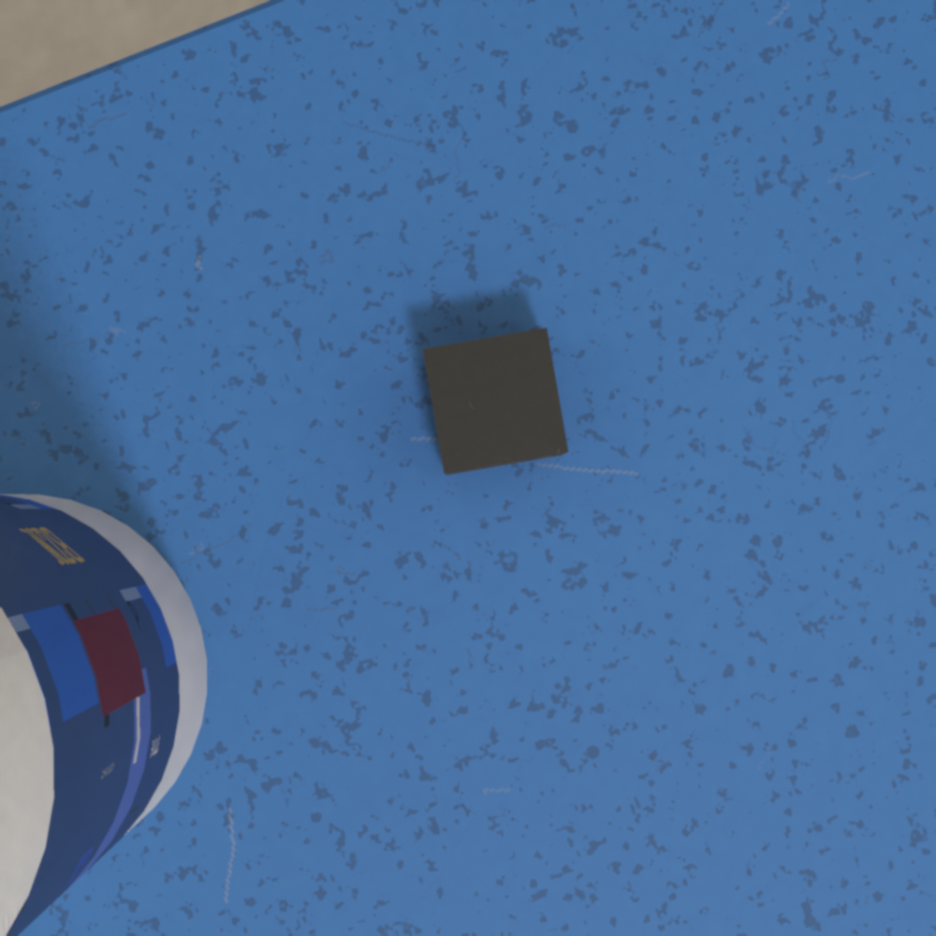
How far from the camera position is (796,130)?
432 mm

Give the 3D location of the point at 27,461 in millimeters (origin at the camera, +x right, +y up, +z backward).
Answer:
(-106, 1, -431)

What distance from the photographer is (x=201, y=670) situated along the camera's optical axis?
0.422 metres

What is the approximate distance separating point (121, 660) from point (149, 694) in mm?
21

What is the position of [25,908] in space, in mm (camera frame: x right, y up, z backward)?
(-69, -69, -279)

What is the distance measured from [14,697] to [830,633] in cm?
22.8

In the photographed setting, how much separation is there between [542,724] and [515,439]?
7.3 centimetres

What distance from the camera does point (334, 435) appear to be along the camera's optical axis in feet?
1.414

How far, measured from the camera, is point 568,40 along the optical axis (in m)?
0.433

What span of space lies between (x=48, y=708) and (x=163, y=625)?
0.110 meters

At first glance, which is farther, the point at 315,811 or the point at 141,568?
the point at 315,811

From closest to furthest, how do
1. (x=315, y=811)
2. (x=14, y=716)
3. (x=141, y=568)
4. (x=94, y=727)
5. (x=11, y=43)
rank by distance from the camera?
(x=14, y=716), (x=94, y=727), (x=141, y=568), (x=315, y=811), (x=11, y=43)

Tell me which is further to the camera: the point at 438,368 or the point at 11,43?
the point at 11,43

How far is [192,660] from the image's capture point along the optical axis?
0.410 meters

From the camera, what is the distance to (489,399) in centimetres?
40.3

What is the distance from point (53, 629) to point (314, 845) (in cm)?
15.0

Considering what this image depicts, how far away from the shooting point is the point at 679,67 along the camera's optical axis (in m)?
0.432

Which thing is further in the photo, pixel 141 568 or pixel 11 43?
pixel 11 43

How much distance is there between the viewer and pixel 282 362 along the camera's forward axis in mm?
431

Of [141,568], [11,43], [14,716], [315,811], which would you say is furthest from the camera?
[11,43]

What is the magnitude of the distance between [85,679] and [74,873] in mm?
41

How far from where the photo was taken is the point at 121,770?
0.330 metres

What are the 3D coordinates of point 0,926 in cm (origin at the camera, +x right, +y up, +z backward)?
(-6.8, -6.7, -26.3)
